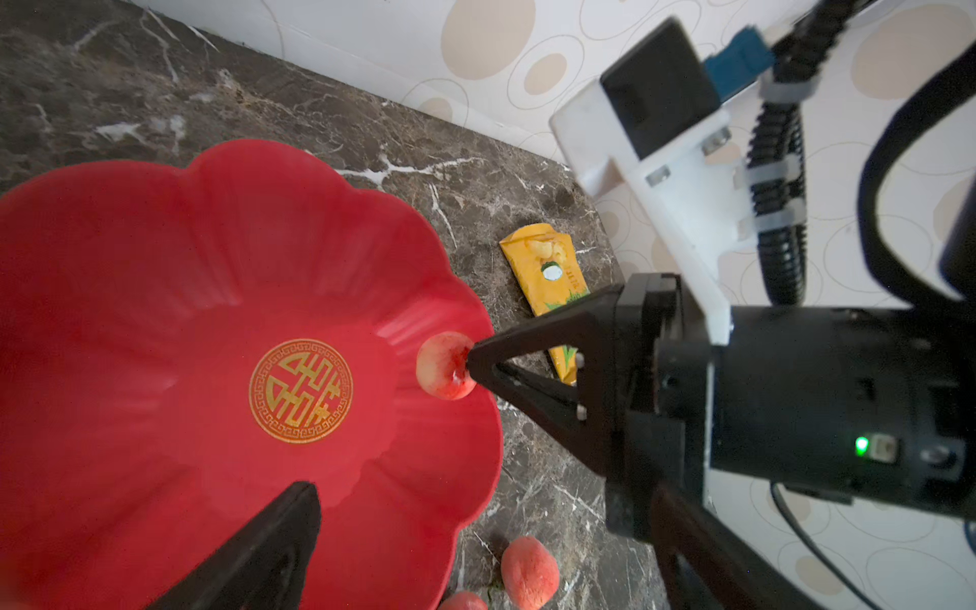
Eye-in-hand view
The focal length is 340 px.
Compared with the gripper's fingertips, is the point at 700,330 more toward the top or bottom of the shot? The point at 700,330 is closer to the top edge than the gripper's fingertips.
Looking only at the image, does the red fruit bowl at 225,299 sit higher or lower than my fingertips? In the image, the red fruit bowl at 225,299 appears higher than the fingertips.
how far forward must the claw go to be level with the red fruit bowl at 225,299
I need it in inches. 4.6 in or so.
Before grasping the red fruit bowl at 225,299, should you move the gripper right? No
